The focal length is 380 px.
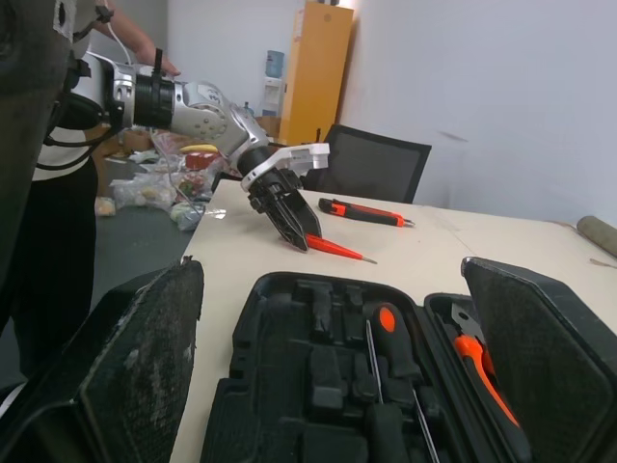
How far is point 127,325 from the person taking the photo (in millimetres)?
61

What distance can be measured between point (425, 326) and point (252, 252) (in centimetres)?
21.5

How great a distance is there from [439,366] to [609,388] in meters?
0.223

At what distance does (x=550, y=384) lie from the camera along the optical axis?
6.4 cm

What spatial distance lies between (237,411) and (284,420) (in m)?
0.031

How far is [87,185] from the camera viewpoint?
2.332ft

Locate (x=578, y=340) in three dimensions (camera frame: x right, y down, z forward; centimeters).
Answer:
(4.3, 1.7, 5.9)

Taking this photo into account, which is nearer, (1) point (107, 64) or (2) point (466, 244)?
(1) point (107, 64)

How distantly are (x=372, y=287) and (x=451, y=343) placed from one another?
0.091 metres

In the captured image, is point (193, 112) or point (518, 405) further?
point (193, 112)

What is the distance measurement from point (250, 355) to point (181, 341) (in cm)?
16.5

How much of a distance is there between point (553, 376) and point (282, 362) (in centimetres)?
22.0

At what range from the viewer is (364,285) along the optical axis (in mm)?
351

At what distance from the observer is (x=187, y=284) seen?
0.294ft

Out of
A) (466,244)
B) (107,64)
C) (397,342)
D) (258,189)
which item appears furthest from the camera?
(466,244)

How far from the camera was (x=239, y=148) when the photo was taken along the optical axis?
1.489 ft

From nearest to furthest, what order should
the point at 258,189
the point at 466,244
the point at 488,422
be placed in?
the point at 488,422, the point at 258,189, the point at 466,244

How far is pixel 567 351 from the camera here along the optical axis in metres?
0.061

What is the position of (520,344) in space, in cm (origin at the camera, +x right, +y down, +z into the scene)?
(4.2, 2.3, 7.4)

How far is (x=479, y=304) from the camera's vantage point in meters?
0.091

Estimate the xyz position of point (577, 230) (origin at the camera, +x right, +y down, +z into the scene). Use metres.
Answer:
(0.534, -0.001, 0.731)

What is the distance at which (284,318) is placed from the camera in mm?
312
